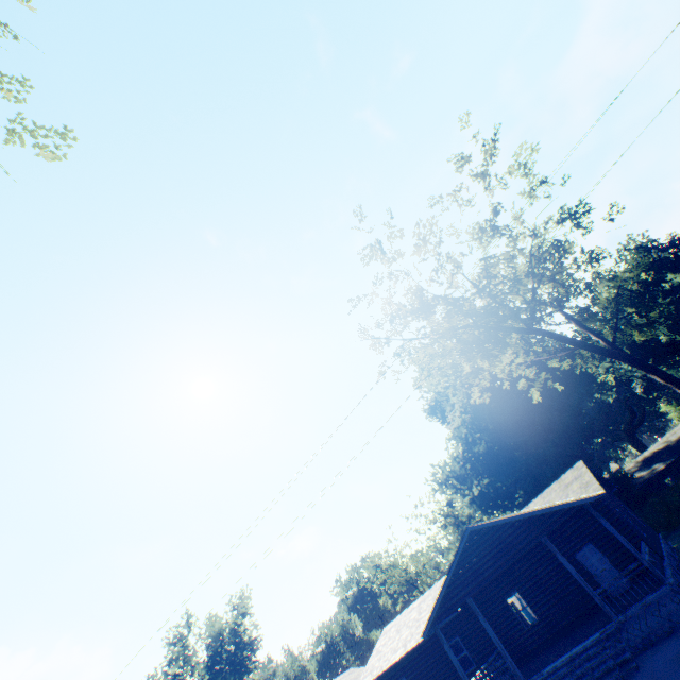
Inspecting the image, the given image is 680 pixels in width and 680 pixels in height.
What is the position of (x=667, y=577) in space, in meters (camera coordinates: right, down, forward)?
(13.35, 9.67, 13.85)

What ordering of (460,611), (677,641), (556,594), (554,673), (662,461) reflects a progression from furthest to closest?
(662,461) → (460,611) → (556,594) → (554,673) → (677,641)

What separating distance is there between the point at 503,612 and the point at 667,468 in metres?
34.1

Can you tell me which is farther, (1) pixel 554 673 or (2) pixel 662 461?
(2) pixel 662 461

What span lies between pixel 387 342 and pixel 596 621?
54.7 feet

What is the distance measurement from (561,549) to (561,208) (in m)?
18.3

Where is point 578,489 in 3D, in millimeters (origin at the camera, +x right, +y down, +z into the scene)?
(14261, 8925, 20328)

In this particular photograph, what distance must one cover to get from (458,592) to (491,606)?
5306mm

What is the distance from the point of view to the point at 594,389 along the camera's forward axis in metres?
47.4

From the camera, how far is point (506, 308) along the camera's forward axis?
17.2 meters

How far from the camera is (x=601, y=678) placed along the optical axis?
12570 millimetres

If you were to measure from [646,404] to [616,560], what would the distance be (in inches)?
3182

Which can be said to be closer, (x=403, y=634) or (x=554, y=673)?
(x=554, y=673)

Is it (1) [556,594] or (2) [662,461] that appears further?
(2) [662,461]

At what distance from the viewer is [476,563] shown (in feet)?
56.8

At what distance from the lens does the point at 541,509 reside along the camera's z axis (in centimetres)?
1576

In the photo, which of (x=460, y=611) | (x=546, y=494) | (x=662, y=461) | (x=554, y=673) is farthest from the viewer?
(x=662, y=461)

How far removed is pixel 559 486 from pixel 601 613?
7699 mm

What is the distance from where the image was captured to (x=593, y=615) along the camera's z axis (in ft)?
56.1

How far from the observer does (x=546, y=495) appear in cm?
2350

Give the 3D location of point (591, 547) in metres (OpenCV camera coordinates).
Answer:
(13.67, 11.30, 18.50)

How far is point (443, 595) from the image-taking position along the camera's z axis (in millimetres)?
17859
